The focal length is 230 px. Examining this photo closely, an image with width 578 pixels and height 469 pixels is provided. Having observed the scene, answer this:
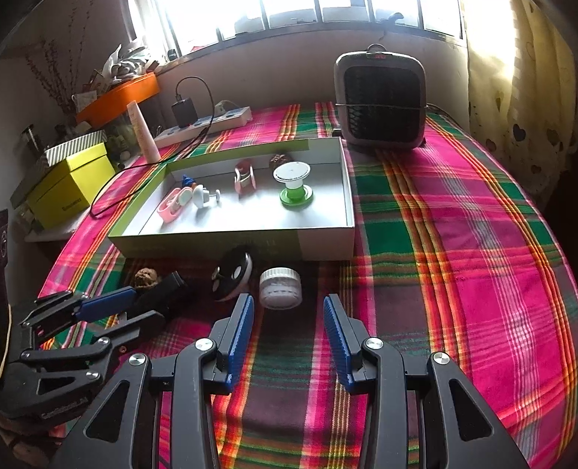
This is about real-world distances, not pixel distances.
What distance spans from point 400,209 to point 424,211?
0.025 metres

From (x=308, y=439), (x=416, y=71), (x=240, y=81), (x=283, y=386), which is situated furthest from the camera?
(x=240, y=81)

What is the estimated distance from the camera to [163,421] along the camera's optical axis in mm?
97

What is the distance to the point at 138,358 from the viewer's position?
2.39 inches

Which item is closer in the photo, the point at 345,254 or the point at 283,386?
the point at 283,386

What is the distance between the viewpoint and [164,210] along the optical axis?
228 mm

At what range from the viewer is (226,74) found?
512mm

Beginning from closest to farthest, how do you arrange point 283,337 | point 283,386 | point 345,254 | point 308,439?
point 308,439
point 283,386
point 283,337
point 345,254

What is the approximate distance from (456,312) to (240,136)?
41.3 cm

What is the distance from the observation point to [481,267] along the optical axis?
136 millimetres

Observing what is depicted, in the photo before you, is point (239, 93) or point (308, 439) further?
point (239, 93)

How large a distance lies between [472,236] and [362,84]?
206 millimetres

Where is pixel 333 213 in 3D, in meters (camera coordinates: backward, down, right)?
(-0.204, -0.019, 0.040)

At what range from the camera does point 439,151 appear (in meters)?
0.265

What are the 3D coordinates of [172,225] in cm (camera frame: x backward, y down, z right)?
(-23.6, -1.1, -13.1)

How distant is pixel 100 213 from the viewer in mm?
309

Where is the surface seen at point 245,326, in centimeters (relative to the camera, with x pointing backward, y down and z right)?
(-9.4, 4.0, -1.9)

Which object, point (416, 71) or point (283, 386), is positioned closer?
point (283, 386)

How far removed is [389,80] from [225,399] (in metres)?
0.336

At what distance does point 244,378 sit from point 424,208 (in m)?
0.206

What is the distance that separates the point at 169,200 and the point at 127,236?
8.0cm

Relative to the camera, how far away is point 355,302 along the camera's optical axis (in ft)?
0.473

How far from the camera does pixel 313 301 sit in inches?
5.91
